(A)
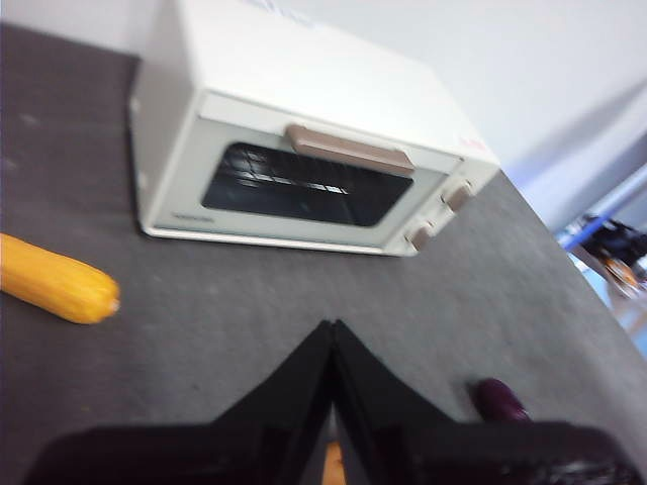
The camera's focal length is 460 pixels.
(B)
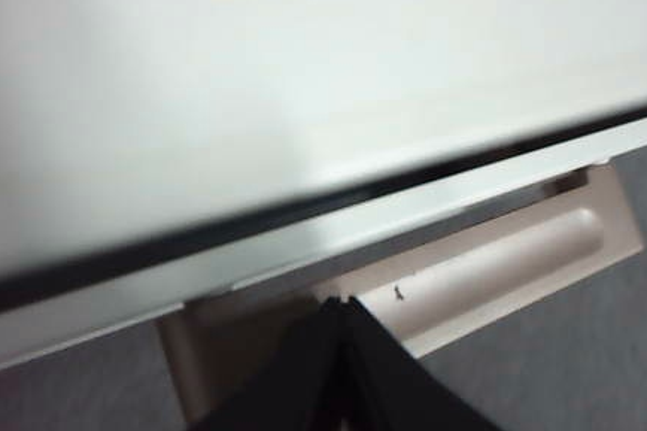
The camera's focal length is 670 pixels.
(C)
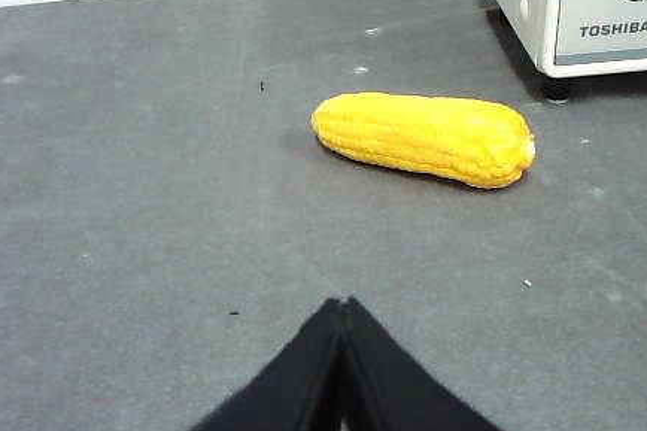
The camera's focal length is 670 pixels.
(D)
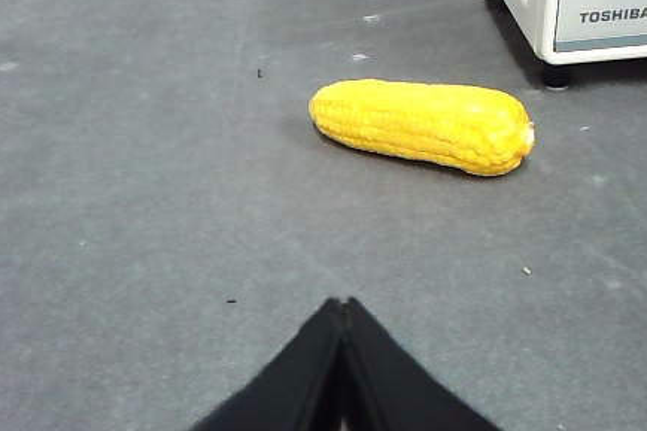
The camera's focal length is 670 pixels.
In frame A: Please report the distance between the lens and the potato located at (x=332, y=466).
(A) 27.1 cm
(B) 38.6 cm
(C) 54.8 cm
B

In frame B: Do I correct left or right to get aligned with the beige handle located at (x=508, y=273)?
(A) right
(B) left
A

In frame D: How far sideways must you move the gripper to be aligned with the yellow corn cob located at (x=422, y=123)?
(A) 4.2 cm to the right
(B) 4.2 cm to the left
A

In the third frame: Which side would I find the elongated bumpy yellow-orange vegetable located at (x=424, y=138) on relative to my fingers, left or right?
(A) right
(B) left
A

